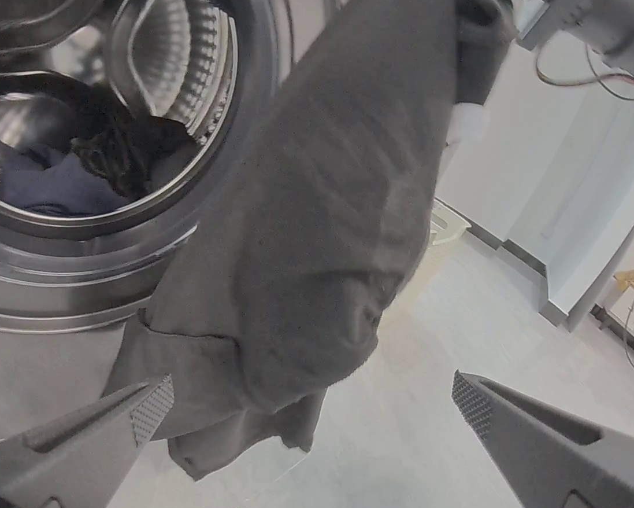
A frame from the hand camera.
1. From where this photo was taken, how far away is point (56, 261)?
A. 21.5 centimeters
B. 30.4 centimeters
A. 21.5 centimeters
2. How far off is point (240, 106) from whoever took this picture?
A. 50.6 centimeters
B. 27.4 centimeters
B. 27.4 centimeters
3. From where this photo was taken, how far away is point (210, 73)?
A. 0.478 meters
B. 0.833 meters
A. 0.478 meters
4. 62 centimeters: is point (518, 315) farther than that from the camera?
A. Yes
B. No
A. Yes
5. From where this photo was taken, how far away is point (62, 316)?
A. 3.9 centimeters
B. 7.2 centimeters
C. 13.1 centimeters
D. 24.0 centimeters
D. 24.0 centimeters
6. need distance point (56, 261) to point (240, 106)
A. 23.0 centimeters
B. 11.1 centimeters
A. 23.0 centimeters
